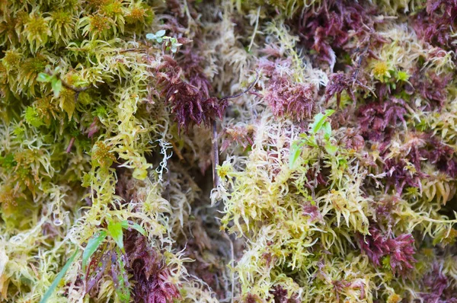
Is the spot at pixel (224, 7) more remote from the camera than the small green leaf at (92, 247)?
yes
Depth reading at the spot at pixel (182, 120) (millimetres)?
246 millimeters
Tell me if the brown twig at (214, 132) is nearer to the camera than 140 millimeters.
no
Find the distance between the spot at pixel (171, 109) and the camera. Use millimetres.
249 millimeters
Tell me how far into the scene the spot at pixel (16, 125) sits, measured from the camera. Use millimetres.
254 millimeters
